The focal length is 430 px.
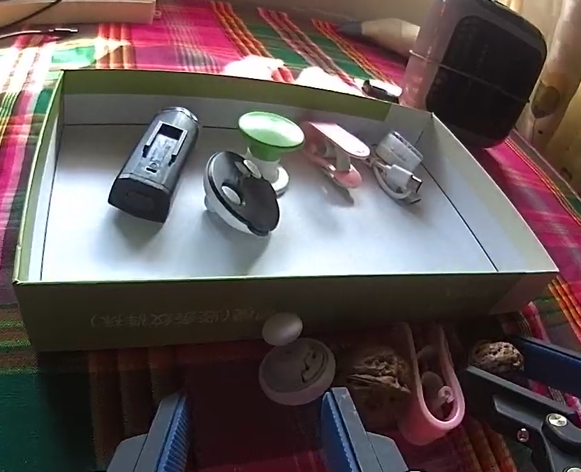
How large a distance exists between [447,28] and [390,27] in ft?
0.790

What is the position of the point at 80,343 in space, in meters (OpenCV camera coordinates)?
(-0.067, 0.033, 0.123)

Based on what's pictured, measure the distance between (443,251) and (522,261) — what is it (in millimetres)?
47

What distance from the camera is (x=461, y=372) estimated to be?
0.490 feet

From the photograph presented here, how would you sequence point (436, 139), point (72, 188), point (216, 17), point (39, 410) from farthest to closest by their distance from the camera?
point (216, 17)
point (436, 139)
point (72, 188)
point (39, 410)

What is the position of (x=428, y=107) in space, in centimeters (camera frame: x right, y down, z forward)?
(11.5, -10.9, 33.5)

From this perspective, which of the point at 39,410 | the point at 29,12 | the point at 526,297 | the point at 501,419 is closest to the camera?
the point at 39,410

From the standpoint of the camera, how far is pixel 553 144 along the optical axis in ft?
2.707

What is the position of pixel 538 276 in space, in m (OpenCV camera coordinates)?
(0.123, 0.016, 0.188)

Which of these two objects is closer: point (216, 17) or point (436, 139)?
point (436, 139)

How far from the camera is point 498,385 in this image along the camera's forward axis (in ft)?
0.453

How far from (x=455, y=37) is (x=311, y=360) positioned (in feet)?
0.932

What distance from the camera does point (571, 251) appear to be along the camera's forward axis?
30.5 centimetres

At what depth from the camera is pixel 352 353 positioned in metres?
0.145

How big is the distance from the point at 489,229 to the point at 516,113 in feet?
0.539

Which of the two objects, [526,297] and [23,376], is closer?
[23,376]

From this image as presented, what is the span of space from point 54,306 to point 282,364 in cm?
7.2

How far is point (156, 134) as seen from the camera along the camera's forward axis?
0.615ft

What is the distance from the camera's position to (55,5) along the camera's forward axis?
0.318 m

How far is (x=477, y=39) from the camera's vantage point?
0.296 meters

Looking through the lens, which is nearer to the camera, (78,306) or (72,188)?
(78,306)

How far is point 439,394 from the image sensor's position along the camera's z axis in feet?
0.478

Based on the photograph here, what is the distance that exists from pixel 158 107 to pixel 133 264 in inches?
4.21
